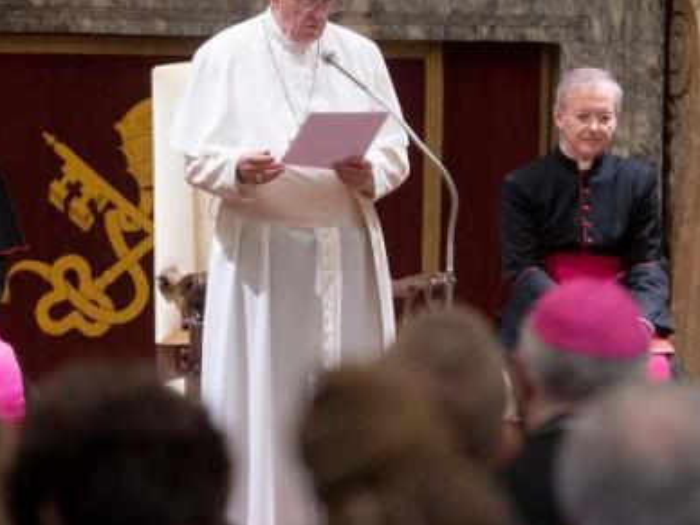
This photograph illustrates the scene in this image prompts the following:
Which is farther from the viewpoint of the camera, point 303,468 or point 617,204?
point 617,204

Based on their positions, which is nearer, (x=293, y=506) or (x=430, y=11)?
(x=293, y=506)

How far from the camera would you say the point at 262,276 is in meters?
15.1

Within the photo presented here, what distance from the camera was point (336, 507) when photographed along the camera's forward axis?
256 inches

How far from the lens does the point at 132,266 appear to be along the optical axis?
732 inches

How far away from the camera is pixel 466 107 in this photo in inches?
744

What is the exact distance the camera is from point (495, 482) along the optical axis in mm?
7783

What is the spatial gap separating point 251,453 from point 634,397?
28.3 feet

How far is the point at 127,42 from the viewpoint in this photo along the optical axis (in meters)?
18.5

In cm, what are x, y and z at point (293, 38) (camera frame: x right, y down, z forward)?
(-16, -62, 1522)

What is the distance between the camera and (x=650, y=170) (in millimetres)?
16104

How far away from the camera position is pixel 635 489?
6292 mm

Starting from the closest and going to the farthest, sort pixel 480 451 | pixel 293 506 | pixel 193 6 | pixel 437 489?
pixel 437 489 → pixel 480 451 → pixel 293 506 → pixel 193 6

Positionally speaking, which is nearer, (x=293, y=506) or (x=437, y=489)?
(x=437, y=489)

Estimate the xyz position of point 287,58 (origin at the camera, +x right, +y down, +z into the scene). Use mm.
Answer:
(-174, -569, 15323)

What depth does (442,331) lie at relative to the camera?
839 centimetres

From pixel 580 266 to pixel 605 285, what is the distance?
635cm

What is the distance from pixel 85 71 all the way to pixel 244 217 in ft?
11.5

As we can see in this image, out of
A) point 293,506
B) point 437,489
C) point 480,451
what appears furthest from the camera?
point 293,506

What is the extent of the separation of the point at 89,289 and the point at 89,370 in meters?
11.7

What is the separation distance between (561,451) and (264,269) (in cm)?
672

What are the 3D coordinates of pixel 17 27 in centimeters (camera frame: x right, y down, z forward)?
(-110, -77, 1812)

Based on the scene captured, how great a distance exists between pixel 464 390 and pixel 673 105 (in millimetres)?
10799
